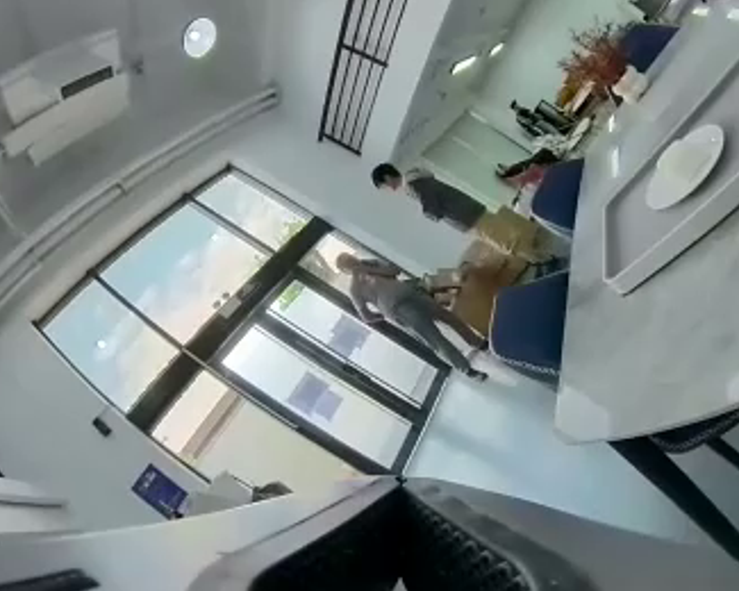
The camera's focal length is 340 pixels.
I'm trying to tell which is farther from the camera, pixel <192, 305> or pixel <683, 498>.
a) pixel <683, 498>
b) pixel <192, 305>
b)
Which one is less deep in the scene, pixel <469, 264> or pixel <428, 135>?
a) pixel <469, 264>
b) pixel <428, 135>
a)
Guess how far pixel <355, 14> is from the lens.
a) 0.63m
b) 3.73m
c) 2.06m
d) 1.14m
b)
